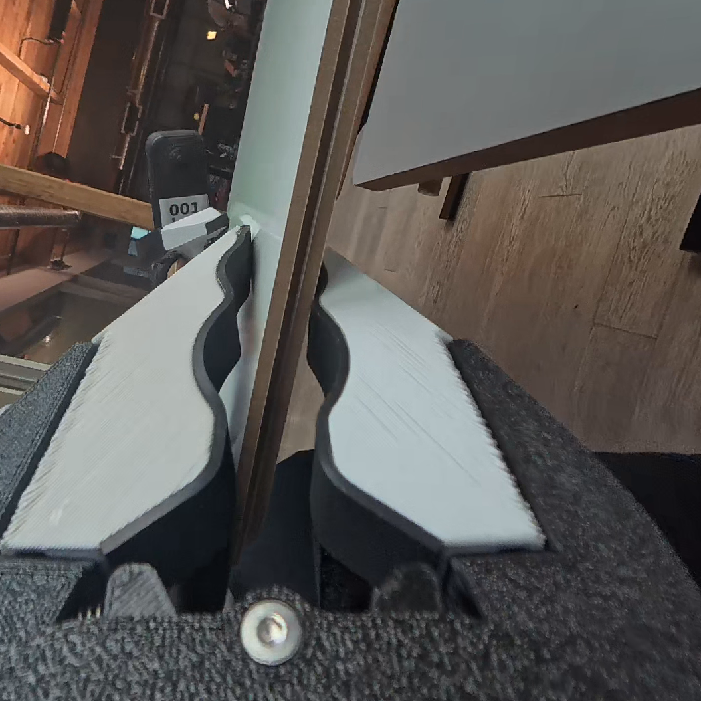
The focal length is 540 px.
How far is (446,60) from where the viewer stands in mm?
484

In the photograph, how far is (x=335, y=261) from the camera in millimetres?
117

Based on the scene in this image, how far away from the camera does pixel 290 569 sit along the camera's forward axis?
39.6cm

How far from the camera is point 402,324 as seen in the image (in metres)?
0.102

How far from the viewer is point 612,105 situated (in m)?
0.276

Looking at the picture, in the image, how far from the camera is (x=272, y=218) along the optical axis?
0.117 metres

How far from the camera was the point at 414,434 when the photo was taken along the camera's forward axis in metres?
0.081

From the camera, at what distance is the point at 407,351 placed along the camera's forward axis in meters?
0.096

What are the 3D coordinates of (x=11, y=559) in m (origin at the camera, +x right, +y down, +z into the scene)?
(-0.040, 0.024, 0.060)

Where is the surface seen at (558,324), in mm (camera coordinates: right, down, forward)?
(488, -84, 1389)

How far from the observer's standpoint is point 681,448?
1.057 meters
